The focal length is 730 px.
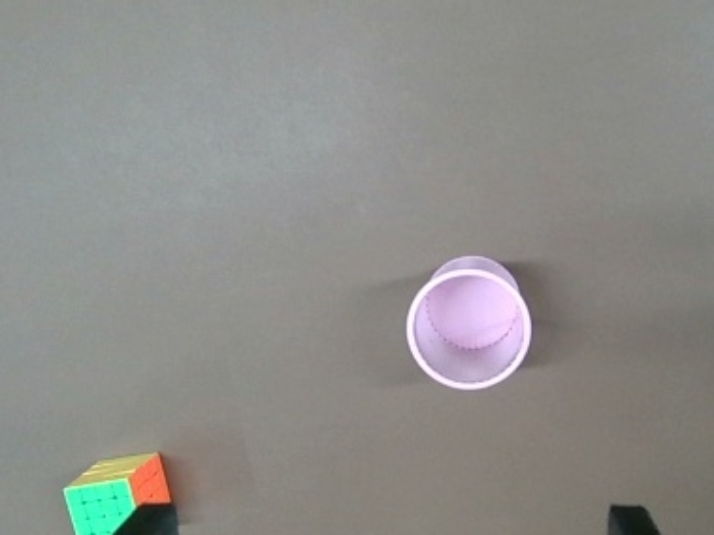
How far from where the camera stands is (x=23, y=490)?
2.378ft

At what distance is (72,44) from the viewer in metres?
0.657

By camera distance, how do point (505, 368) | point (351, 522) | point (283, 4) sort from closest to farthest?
point (505, 368)
point (283, 4)
point (351, 522)

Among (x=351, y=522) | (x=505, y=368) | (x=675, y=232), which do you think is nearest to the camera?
(x=505, y=368)

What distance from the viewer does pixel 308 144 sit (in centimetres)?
62.8

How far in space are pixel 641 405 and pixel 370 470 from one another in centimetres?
24.5

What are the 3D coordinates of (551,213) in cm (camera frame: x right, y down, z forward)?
(16.2, -4.5, 59.4)

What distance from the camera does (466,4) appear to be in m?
0.587

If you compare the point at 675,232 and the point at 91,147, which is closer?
the point at 675,232

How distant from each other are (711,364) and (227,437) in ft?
1.413

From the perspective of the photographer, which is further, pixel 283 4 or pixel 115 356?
pixel 115 356

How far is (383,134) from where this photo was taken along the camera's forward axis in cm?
61.4

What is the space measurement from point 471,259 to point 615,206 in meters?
0.126

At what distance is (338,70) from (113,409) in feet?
1.209

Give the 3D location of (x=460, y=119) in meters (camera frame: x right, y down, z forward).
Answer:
(0.086, -0.122, 0.600)

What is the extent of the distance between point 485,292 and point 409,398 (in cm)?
11.9

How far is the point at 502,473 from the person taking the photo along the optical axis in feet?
2.070

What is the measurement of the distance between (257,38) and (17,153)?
0.240 m

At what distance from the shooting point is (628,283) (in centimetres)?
58.9

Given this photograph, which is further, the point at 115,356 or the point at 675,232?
the point at 115,356

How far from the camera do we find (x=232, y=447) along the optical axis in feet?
2.223

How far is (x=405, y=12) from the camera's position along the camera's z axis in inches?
23.52

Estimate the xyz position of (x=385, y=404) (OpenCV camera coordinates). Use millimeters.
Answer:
(26, 120, 644)
